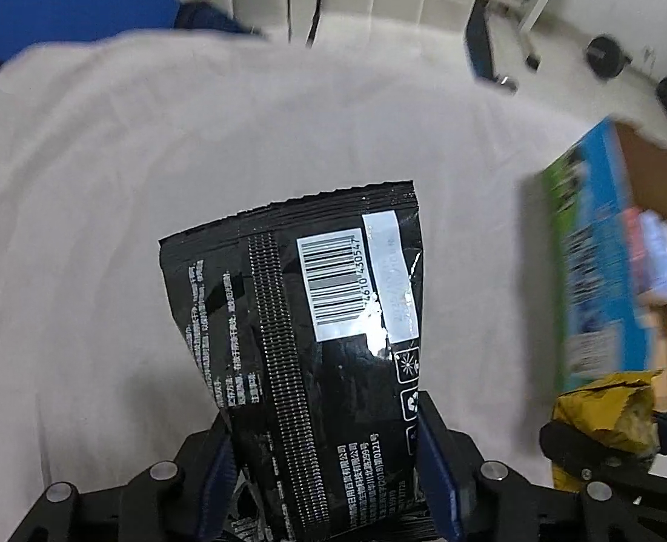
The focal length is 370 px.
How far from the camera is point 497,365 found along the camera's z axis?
0.286 meters

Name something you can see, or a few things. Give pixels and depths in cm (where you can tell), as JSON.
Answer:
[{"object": "black snack packet", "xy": [317, 338], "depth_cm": 9.9}, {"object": "yellow bag", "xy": [608, 414]}, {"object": "white cloth", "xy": [81, 229], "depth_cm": 27.8}]

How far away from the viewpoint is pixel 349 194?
102 millimetres

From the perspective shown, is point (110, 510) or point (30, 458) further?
point (30, 458)

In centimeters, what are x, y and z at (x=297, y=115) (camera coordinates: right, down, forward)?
(-3.4, -15.1, 33.8)

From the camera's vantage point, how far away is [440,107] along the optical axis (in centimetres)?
36.2

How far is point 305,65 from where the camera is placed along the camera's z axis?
0.360m

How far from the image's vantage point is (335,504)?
9.5 cm

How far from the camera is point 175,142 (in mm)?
314

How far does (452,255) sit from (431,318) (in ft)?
0.198

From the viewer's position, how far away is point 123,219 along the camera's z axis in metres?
0.286

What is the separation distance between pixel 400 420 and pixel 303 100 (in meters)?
0.328

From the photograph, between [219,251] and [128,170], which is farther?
[128,170]

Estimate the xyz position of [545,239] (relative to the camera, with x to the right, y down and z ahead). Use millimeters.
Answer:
(212, -35, 331)

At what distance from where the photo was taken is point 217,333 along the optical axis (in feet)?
0.337

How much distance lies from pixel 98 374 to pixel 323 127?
29.5 cm

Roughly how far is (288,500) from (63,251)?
0.300 m

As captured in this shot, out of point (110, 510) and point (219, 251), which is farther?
point (219, 251)
